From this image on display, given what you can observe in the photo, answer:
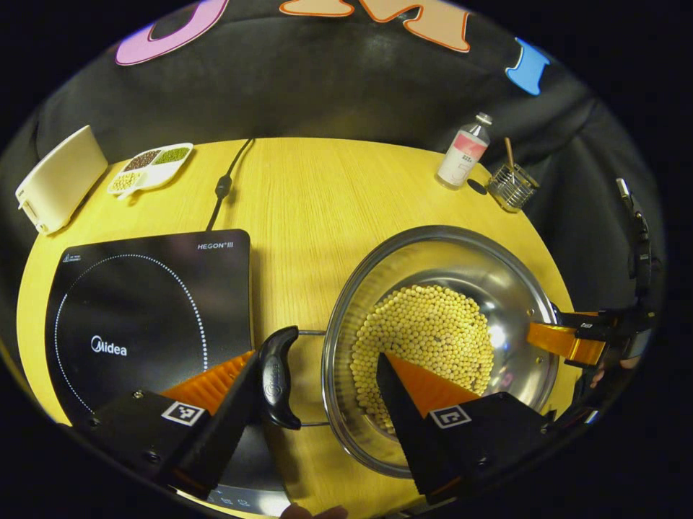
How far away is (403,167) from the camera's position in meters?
0.410

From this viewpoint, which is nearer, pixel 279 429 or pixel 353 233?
pixel 279 429

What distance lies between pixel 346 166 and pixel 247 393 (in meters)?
0.384

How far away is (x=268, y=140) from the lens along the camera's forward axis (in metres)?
0.379

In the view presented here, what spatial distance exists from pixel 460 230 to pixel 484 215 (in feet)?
0.840

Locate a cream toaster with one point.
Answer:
[60, 181]

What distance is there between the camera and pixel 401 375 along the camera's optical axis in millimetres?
116

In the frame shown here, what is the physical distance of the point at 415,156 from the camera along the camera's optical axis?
0.455 metres

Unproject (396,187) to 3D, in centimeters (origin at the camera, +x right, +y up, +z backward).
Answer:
(8.6, 13.7, -36.4)

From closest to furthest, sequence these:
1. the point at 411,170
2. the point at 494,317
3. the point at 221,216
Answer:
the point at 494,317
the point at 221,216
the point at 411,170

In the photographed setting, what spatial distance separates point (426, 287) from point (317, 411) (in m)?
0.170

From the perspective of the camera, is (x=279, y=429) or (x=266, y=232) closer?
(x=279, y=429)

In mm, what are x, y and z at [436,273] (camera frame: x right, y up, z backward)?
(94, -16, -227)

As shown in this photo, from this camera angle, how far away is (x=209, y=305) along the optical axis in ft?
0.491

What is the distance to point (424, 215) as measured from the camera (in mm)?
335

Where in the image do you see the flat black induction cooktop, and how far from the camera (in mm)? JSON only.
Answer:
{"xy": [149, 303], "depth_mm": 133}

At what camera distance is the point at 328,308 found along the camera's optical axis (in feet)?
0.722

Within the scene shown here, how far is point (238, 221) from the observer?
257 millimetres

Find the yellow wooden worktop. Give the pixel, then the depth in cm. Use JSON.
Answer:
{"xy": [307, 194], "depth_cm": 30.9}

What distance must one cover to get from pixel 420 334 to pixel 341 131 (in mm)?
440
